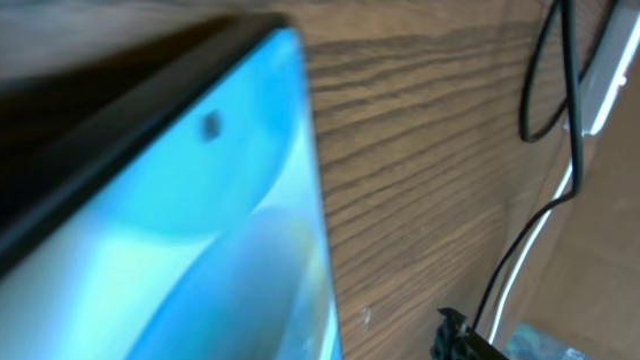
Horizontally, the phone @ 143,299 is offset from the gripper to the left.
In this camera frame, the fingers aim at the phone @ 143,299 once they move up.
